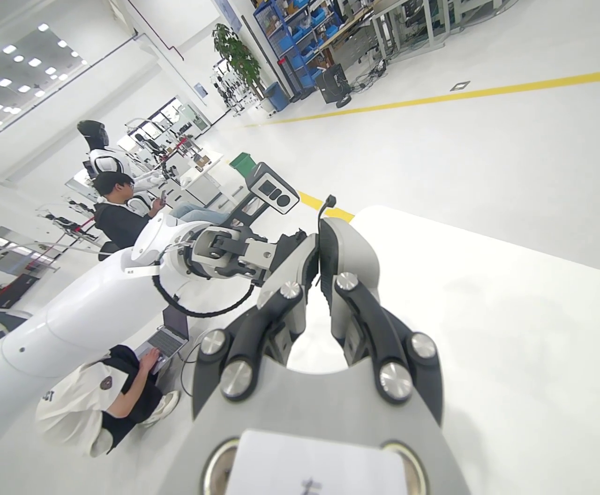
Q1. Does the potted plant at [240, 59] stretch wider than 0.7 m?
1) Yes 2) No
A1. 2

